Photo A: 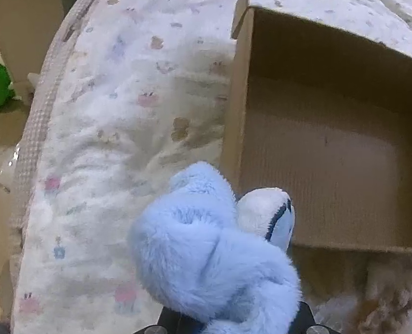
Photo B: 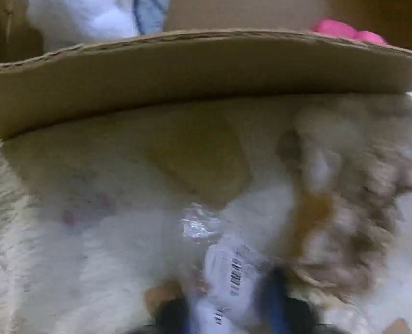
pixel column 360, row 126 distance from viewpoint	129mm
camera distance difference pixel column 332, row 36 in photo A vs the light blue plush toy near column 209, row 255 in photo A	151mm
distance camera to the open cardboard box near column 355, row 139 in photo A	308mm
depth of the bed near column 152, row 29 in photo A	399mm
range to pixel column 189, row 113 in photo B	137mm
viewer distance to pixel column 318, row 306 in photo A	232mm
